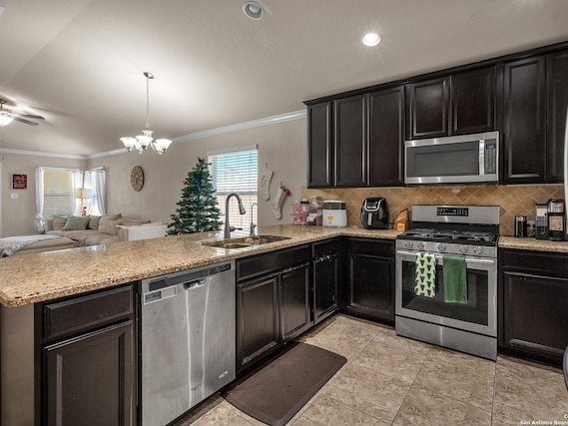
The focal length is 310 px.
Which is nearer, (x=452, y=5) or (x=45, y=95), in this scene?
(x=452, y=5)

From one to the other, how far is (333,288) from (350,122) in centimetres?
179

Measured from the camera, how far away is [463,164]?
269 centimetres

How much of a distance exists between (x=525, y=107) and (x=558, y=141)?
36cm

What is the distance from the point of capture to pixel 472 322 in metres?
2.44

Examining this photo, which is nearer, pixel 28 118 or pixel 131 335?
pixel 131 335

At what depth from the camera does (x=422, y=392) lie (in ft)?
6.52

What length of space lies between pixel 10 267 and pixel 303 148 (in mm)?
3240

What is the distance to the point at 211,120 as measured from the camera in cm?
470

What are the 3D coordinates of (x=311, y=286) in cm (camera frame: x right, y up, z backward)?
(25, -66, -275)

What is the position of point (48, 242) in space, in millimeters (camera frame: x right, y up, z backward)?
(-3874, -492, -5104)

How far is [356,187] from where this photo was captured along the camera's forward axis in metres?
3.33

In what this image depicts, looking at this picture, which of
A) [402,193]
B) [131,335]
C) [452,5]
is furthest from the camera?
[402,193]

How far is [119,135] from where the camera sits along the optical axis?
597cm

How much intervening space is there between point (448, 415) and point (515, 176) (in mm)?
1910

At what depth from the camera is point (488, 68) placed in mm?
2608

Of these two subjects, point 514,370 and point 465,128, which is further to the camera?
point 465,128

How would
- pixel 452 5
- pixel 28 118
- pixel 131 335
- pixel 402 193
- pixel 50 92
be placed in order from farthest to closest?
1. pixel 28 118
2. pixel 50 92
3. pixel 402 193
4. pixel 452 5
5. pixel 131 335

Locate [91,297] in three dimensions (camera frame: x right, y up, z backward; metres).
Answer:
(-0.83, -0.37, -1.34)

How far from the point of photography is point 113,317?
4.61ft

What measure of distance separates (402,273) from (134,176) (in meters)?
5.98

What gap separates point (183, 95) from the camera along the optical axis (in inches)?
156

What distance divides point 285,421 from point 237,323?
617 mm
